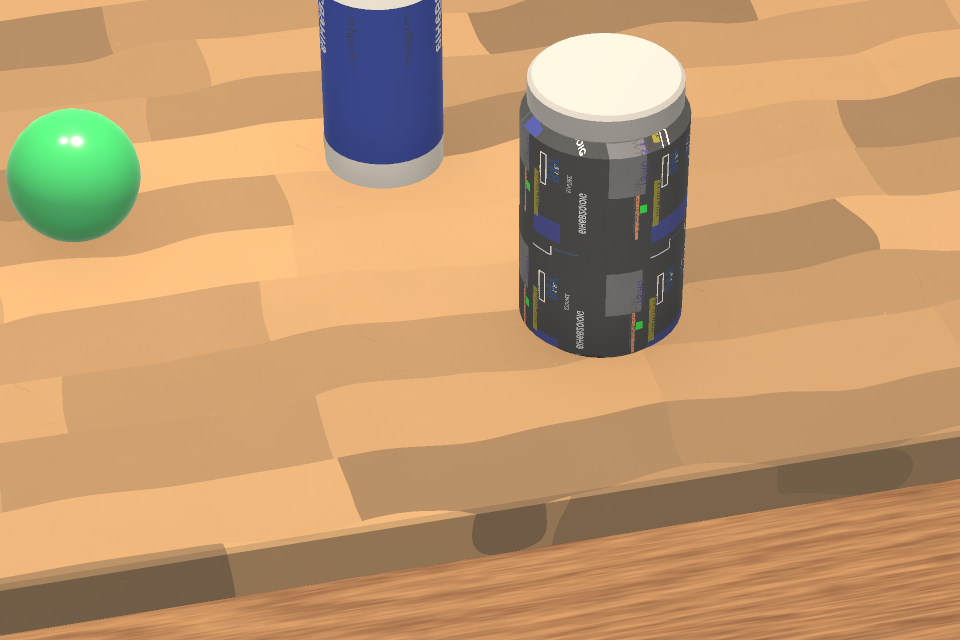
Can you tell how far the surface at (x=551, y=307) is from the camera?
4.4 feet
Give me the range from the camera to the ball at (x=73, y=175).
4.6 feet
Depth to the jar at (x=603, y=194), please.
4.3 feet
